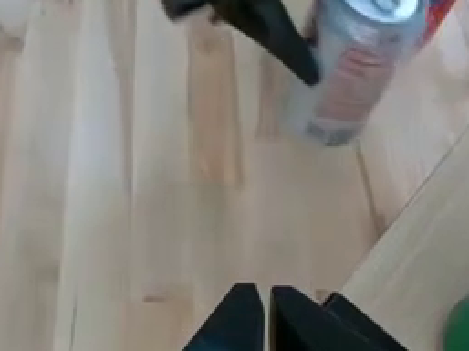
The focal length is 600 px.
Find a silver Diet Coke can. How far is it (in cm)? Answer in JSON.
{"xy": [373, 0], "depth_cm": 31.8}
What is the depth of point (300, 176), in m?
0.47
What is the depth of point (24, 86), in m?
0.46
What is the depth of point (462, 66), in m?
0.57
